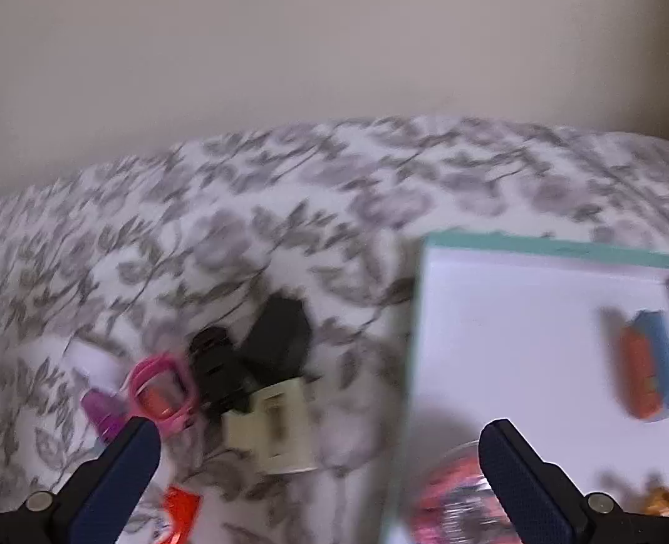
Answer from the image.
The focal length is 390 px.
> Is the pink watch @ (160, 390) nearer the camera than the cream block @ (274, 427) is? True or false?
false
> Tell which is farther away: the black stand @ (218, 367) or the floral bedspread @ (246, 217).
The farther one is the floral bedspread.
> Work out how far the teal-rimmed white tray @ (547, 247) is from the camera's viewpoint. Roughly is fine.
248 mm from the camera.
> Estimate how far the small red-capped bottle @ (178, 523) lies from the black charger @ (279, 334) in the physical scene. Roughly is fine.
It's about 133 mm.
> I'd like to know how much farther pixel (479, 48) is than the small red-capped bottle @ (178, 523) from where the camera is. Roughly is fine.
Looks like 178 mm.
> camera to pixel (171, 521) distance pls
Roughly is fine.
Roughly 177 mm.
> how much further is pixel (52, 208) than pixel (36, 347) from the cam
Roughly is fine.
Roughly 181 mm.
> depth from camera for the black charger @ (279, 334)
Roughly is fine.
About 227 mm.
